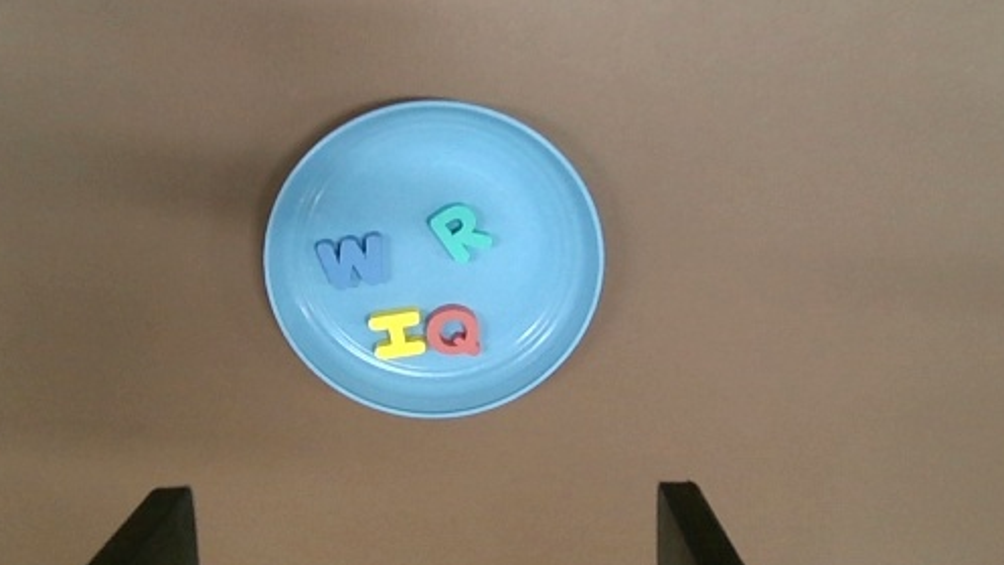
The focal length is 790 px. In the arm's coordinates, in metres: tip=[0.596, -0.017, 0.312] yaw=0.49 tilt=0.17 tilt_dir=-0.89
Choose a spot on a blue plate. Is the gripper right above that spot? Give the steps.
Blue plate: at (415, 154)
Spot straight below the gripper: (439, 166)
Offset right in the picture ≈ -0.013 m
Offset up in the picture ≈ 0.008 m
Picture right, in the arm's axes = (cos(yaw), sin(yaw)) = (cos(0.49), sin(0.49)) = (0.882, 0.471)
Picture up, in the arm's axes = (-sin(yaw), cos(yaw)) = (-0.471, 0.882)
Move = offset right · picture right + offset up · picture up = -0.013 · (0.882, 0.471) + 0.008 · (-0.471, 0.882) = (-0.015, 0.001) m
New position = tip + move = (0.596, -0.017) + (-0.015, 0.001) = (0.581, -0.016) m
Length of the move = √((-0.015)² + 0.001²) = 0.015 m
Lined up (within 0.02 m)? 0.015 < 0.02, so yes
